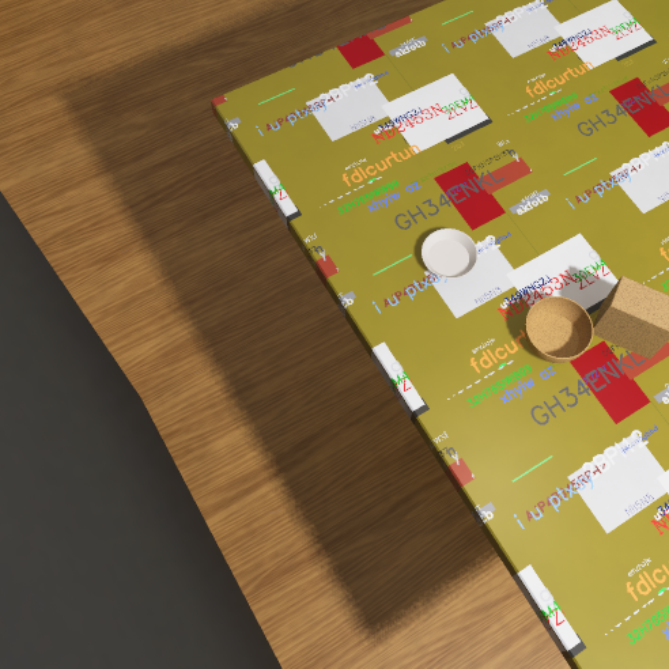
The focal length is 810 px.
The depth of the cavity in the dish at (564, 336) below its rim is 3 centimetres.
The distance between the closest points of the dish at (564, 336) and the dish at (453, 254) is 8 centimetres.
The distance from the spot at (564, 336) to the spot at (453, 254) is 15 centimetres.
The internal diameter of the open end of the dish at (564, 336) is 7 centimetres.
